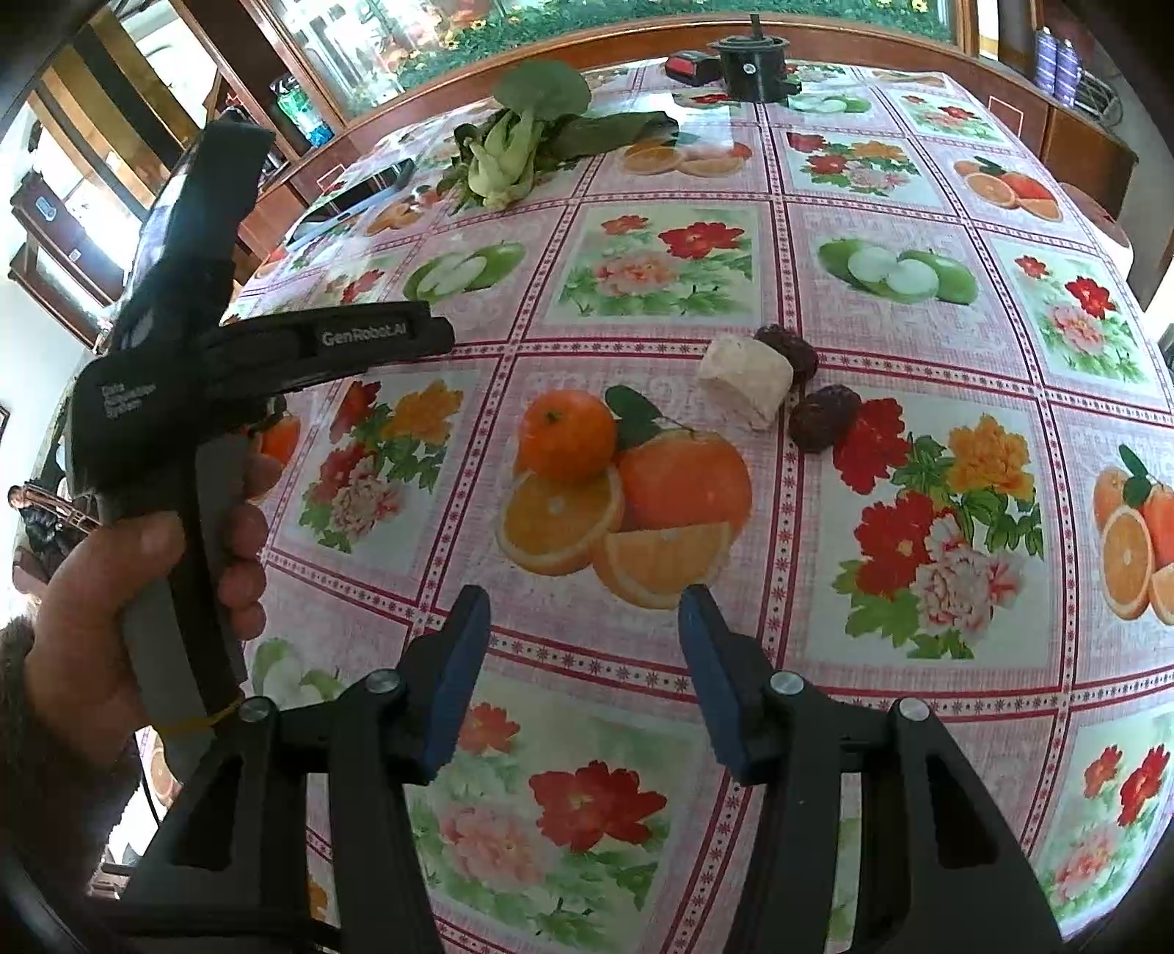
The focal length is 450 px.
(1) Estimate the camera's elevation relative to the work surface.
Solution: 0.141m
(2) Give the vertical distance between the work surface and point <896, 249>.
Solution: 0.000m
